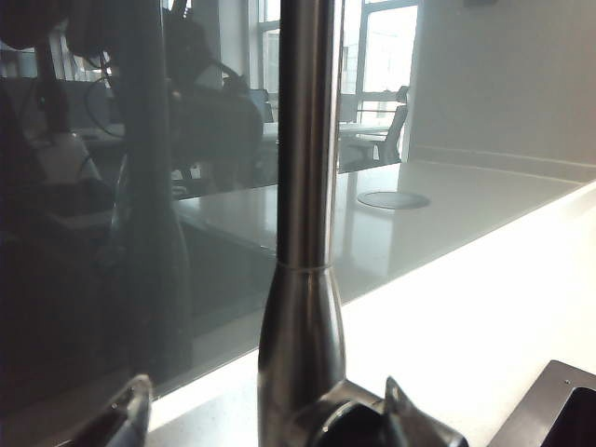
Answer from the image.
I need the approach-axis distance from the fingertips to the curving faucet. Roughly is fine.
Answer: 56 millimetres
I'm trying to aim at the curving faucet — tell me the sideways and up/down shift. Roughly is fine.
Answer: 11 millimetres to the right, then 77 millimetres down
